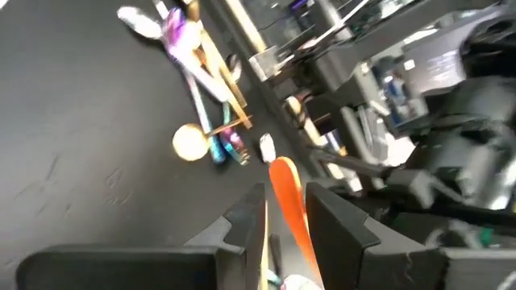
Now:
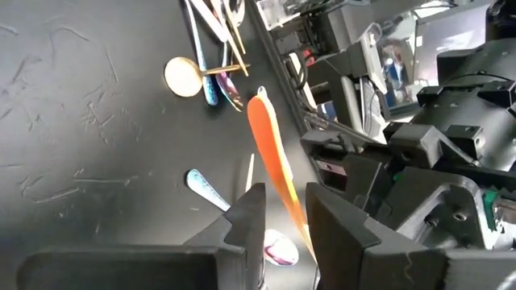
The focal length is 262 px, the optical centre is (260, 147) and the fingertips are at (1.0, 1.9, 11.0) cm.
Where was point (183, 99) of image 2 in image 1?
[192, 162]
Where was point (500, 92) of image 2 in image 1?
[476, 131]
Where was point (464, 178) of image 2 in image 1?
[457, 220]
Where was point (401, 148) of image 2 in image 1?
[396, 193]
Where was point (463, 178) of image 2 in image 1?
[456, 220]
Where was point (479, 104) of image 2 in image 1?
[461, 143]
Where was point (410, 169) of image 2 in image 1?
[406, 215]
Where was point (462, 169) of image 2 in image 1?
[455, 209]
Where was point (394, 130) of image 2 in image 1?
[388, 175]
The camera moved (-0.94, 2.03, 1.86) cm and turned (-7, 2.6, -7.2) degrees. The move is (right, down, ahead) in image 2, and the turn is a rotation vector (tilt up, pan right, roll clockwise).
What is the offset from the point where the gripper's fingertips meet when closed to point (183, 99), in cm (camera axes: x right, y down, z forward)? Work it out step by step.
In image 1: (192, 162)
Lens distortion: small
With the camera's turn undone = (192, 162) rotated by (7, -2.6, 7.2) degrees = (180, 120)
Parallax in y = 120 - 99 = 21 px
Pixels from centre = 120 - 147 = -27 px
Depth = (focal length * move down - pixels from centre * move ahead) / parallax = (262 * 2.03 - (-27) * 1.86) / 21 = (531.86 - (-50.22)) / 21 = 582.08 / 21 = 27.7 cm
Right of the camera = (x - centre x) * depth / focal length = (183 - 260) * 27.7 / 262 = -8.1 cm
Down from the camera = (y - centre y) * depth / focal length = (99 - 147) * 27.7 / 262 = -5.1 cm
From the fingertips = (right, down, depth) - fingertips = (-8.1, -5.1, 27.7) - (1.0, 1.9, 11.0) = (-9.1, -7.0, 16.7) cm
Between the fingers? no
